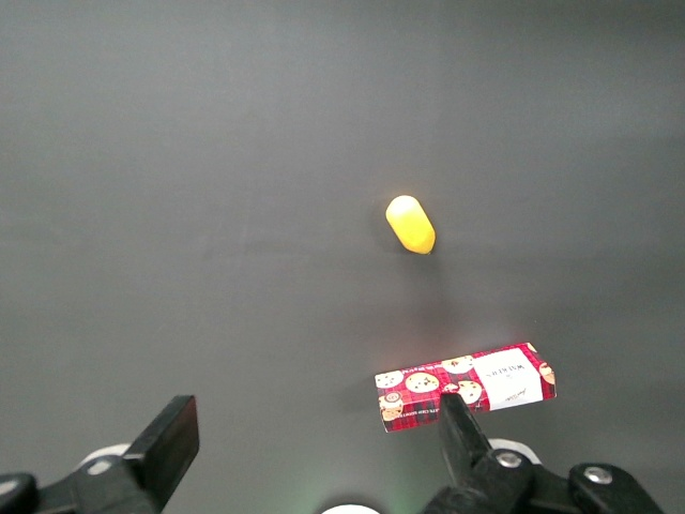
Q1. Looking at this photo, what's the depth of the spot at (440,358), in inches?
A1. approx. 24 inches

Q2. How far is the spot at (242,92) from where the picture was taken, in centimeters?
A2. approx. 54 centimeters

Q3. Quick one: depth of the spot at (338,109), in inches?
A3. approx. 21 inches

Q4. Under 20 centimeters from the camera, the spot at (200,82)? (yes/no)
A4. no

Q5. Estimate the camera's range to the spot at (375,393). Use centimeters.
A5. approx. 65 centimeters

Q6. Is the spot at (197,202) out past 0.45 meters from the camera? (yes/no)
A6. yes

